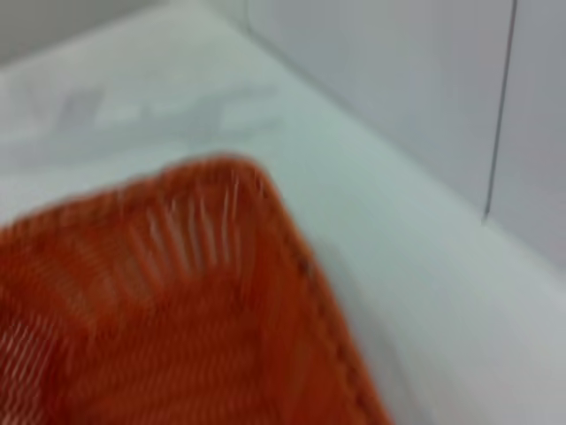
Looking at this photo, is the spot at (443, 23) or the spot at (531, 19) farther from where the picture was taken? The spot at (443, 23)
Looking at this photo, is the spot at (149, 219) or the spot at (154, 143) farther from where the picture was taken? The spot at (154, 143)
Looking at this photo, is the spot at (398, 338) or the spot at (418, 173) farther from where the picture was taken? The spot at (418, 173)
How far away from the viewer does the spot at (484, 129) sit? 34.6 cm
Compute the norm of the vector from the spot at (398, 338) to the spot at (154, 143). 29.8 cm
